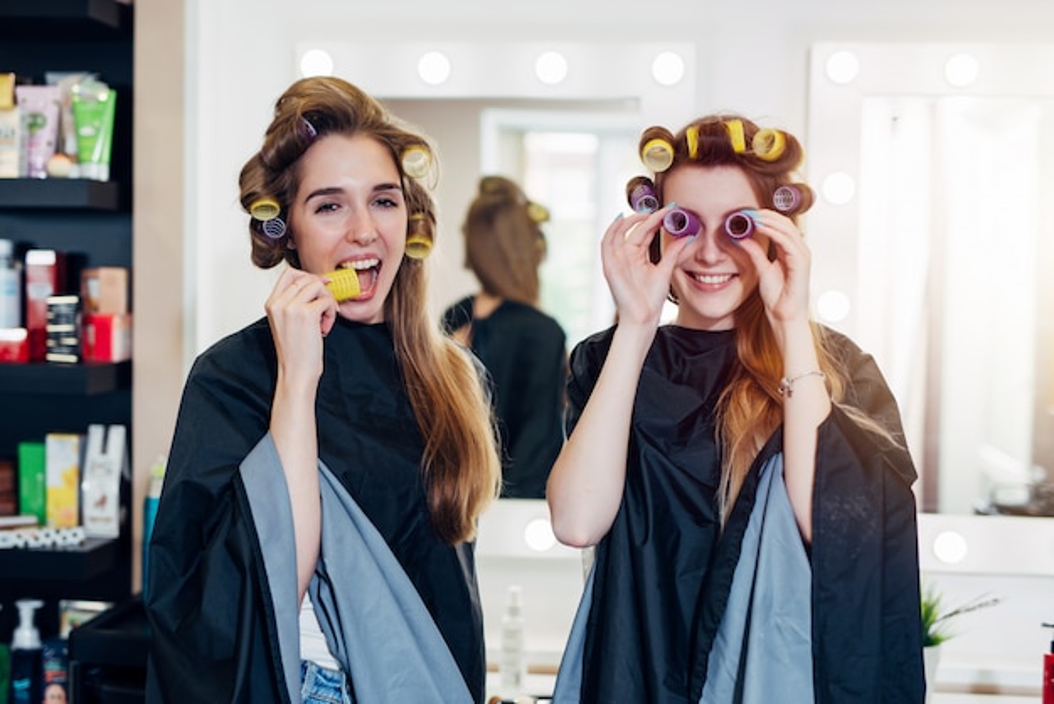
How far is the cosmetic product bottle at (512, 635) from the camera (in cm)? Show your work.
Endpoints: (514, 586), (511, 697)
Actual size ≈ 19.9 cm
Size in the image = sqrt((514 - 511)^2 + (697 - 586)^2) = 111 px
Focal length ≈ 1120 px
Distance = focal length * actual size / size in the image = 1120 * 19.9 / 111 = 200.8 cm
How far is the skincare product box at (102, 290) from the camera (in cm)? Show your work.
Endpoints: (81, 290), (129, 290)
Actual size ≈ 9.4 cm
Size in the image = 129 - 81 = 48 px
Distance = focal length * actual size / size in the image = 1120 * 9.4 / 48 = 219.3 cm
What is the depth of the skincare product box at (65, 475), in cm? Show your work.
Endpoints: (62, 433), (62, 528)
Actual size ≈ 18.6 cm
Size in the image = 528 - 433 = 95 px
Distance = focal length * actual size / size in the image = 1120 * 18.6 / 95 = 219.3 cm
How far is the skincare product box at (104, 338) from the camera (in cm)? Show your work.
Endpoints: (107, 313), (107, 363)
Actual size ≈ 9.6 cm
Size in the image = 363 - 313 = 50 px
Distance = focal length * actual size / size in the image = 1120 * 9.6 / 50 = 215.0 cm
